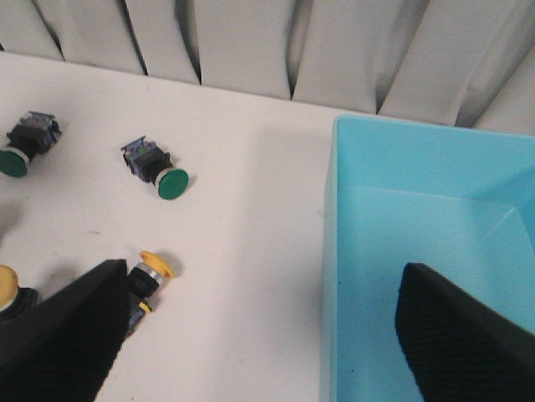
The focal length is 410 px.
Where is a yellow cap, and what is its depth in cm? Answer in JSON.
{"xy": [155, 261], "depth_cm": 37.6}
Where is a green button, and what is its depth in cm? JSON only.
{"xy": [173, 183], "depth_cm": 44.1}
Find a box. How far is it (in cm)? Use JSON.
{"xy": [435, 196], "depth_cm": 47.0}
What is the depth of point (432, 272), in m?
0.11
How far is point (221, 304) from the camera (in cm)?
38.9
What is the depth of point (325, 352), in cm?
31.3
